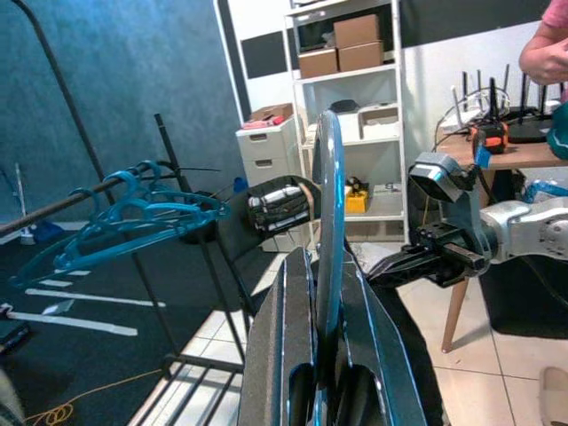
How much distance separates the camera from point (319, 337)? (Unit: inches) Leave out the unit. 2.8
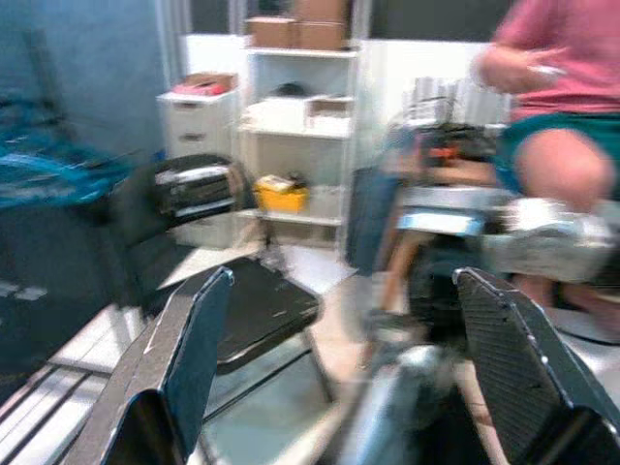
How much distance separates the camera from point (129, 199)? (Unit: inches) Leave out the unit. 35.4
